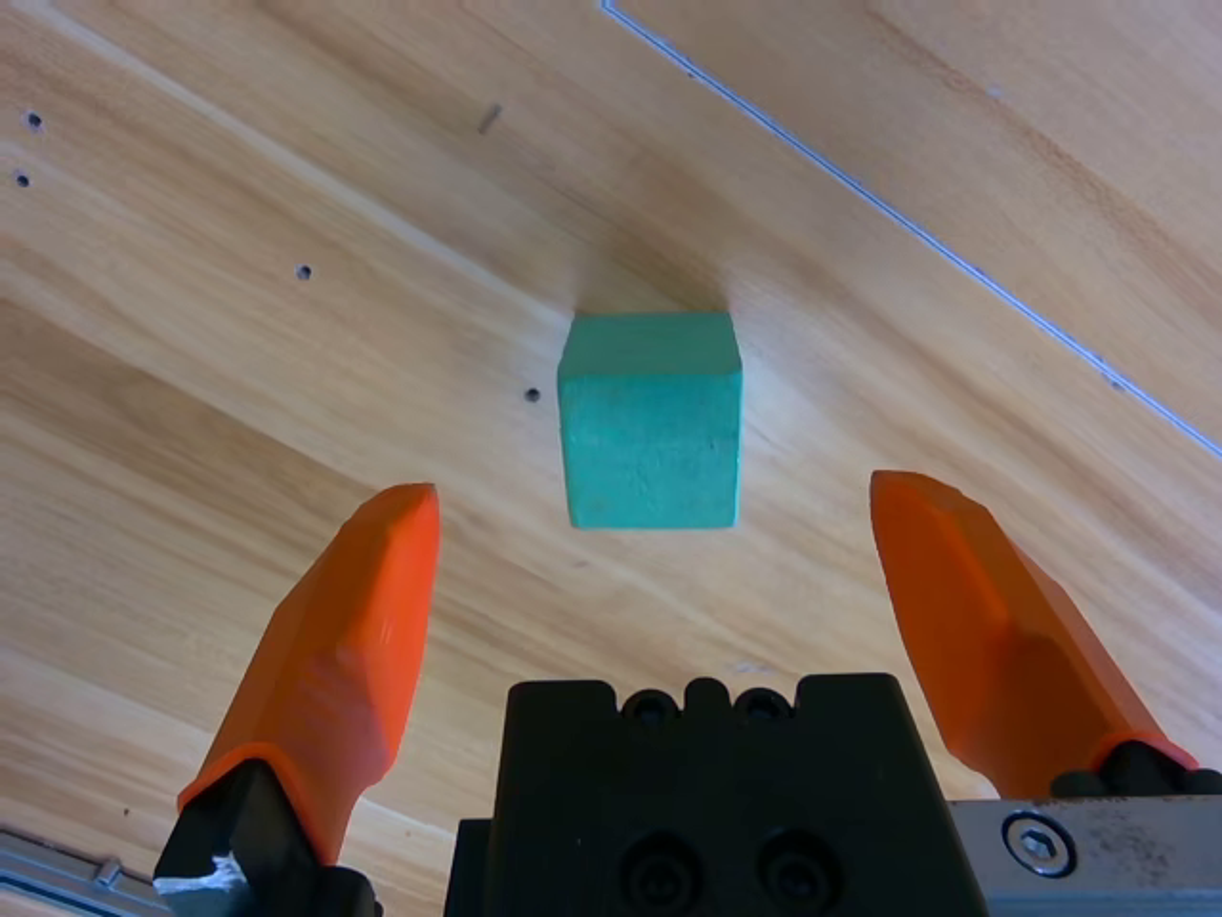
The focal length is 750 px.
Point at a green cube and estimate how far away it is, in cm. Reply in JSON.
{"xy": [650, 421], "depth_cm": 16.4}
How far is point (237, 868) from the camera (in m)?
0.071
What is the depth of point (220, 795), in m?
0.076
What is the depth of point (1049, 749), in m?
0.090
